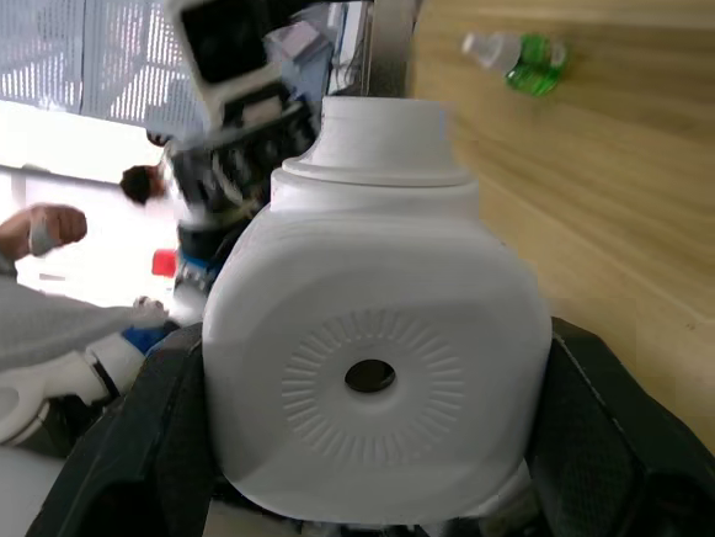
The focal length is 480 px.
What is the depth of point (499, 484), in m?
0.086
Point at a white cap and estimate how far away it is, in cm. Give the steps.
Position in the image: (497, 51)
Opposite edges: (465, 53), (519, 53)
Span in pixels = 519 - 465 = 54 px
Real span ≈ 3.9 cm
Distance from the camera = focal length * real span / span in pixels = 480 * 3.9 / 54 = 34.7 cm
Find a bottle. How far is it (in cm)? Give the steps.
Position in the image: (531, 59)
Opposite edges: (464, 41), (561, 73)
Span in pixels = sqrt((561 - 464)^2 + (73 - 41)^2) = 102 px
Real span ≈ 7.9 cm
Distance from the camera = focal length * real span / span in pixels = 480 * 7.9 / 102 = 37.2 cm
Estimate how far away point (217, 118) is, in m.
0.256
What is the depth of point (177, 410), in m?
0.068
